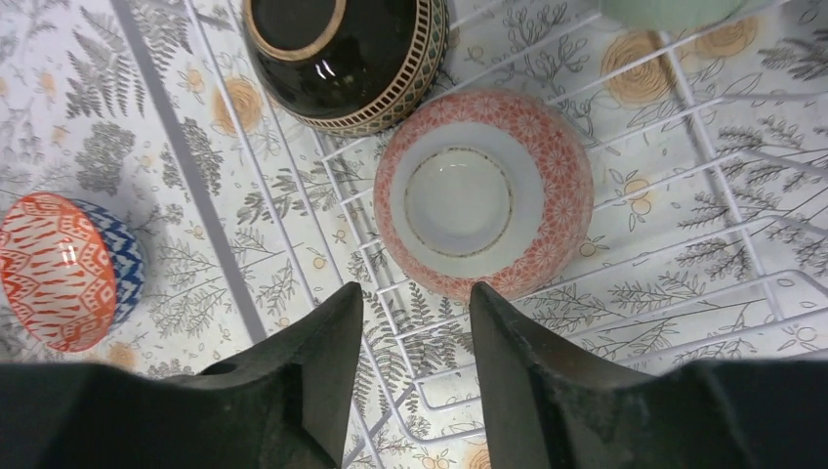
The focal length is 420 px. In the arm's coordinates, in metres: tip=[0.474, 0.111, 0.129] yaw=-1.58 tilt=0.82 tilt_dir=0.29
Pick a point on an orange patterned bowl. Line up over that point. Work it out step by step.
Orange patterned bowl: pixel (56, 264)
Where the gripper would land: (445, 270)
Offset right in the picture ≈ -0.338 m
Offset up in the picture ≈ -0.019 m
Picture right, in the arm's axes = (cos(yaw), sin(yaw)) = (cos(-1.58), sin(-1.58)) = (-0.009, -1.000)
Picture up, in the arm's axes = (-sin(yaw), cos(yaw)) = (1.000, -0.009)
Move = offset right × picture right + offset up × picture up = -0.338 × (-0.009, -1.000) + (-0.019) × (1.000, -0.009) = (-0.016, 0.338) m
Target = tip + move = (0.474, 0.111) + (-0.016, 0.338) = (0.458, 0.449) m
Distance to move = √((-0.016)² + 0.338²) = 0.338 m
Already lined up (within 0.02 m)? 0.338 ≥ 0.02, so no
